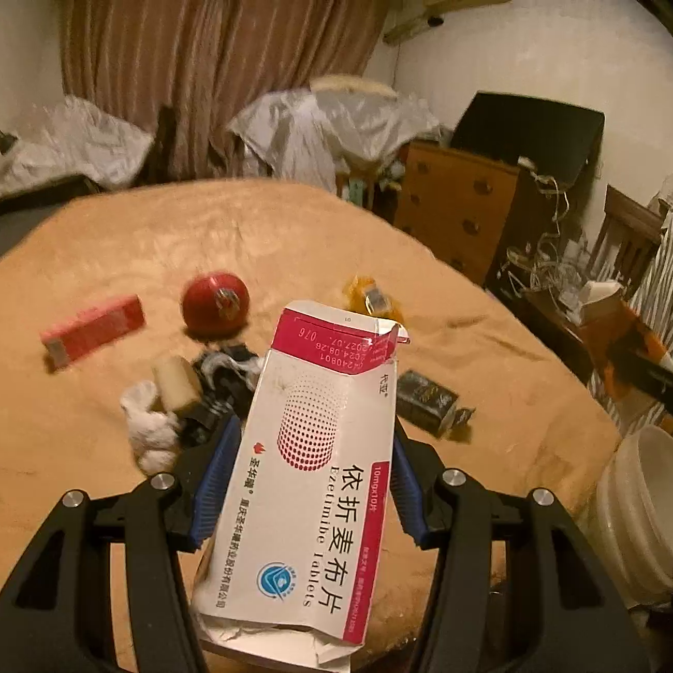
the red ball at x=215, y=300, width -> 7.4 centimetres.
distance from the red carton at x=108, y=321 to the red ball at x=215, y=300? -> 13.1 centimetres.
